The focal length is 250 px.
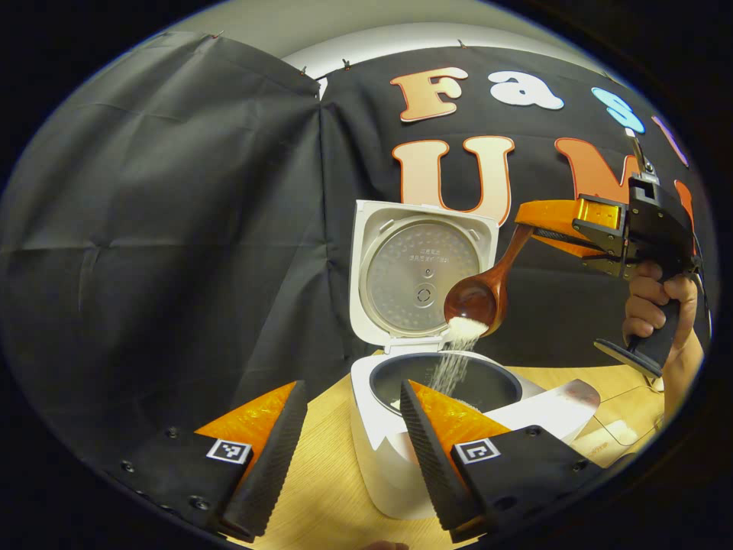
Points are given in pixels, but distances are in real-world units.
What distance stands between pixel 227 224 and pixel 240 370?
1.448 ft

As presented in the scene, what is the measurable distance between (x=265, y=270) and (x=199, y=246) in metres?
0.203

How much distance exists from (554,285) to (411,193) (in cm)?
46.1

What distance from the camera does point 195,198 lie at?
42.5cm

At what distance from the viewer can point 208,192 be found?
17.68 inches

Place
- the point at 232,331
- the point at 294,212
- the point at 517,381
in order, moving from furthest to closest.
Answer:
the point at 294,212
the point at 232,331
the point at 517,381

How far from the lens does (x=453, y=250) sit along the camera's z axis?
36.8cm

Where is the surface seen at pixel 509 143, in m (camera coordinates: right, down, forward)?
(0.361, -0.368, 0.444)

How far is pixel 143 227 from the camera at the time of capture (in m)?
0.327

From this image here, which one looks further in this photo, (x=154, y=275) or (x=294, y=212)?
(x=294, y=212)

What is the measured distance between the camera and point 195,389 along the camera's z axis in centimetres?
43.9

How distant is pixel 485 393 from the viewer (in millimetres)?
310

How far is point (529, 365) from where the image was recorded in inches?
20.87

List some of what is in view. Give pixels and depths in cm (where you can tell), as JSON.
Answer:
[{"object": "dark inner pot", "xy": [447, 383], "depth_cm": 36.8}, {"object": "wooden bench", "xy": [321, 488]}, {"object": "rice cooker", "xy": [398, 458]}, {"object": "wooden spoon", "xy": [479, 299]}]

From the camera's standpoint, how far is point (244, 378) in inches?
22.07

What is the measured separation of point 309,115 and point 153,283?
0.851 m

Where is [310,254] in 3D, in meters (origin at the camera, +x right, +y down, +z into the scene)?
(-0.171, -0.071, 0.731)

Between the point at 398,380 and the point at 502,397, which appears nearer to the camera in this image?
the point at 502,397
